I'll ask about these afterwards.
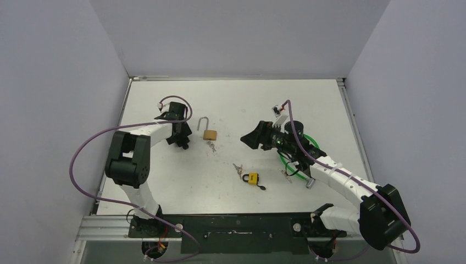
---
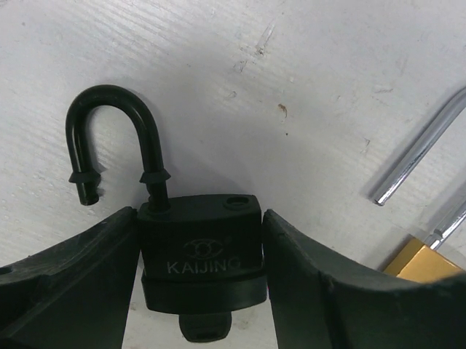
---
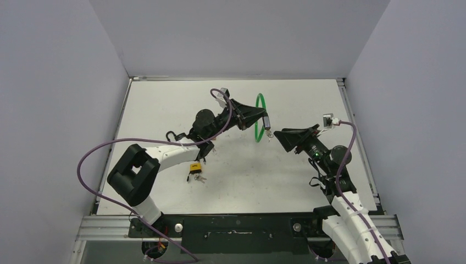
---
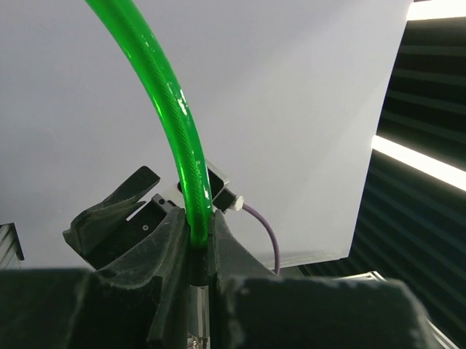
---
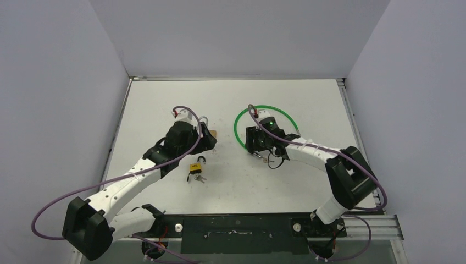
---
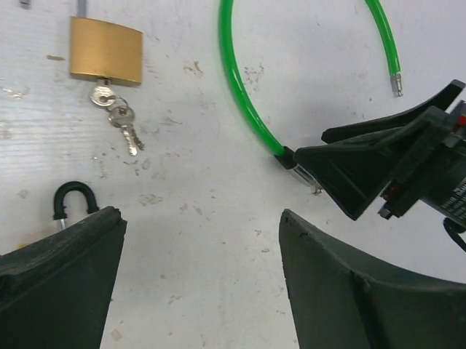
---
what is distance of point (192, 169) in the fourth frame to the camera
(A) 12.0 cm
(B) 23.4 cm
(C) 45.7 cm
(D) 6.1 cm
A
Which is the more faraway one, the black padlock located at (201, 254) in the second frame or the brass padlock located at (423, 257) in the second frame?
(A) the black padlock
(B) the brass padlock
B
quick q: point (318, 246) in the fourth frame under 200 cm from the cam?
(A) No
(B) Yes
B
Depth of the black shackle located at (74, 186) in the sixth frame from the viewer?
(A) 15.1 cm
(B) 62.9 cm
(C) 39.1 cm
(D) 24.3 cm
D
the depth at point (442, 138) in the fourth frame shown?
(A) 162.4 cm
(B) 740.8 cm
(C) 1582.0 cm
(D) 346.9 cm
A
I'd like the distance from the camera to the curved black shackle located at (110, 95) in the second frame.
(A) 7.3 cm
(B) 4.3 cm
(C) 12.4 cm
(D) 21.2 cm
C
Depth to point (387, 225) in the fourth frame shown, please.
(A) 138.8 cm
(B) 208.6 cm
B
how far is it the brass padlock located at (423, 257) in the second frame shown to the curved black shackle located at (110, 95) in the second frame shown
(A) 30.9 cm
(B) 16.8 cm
B
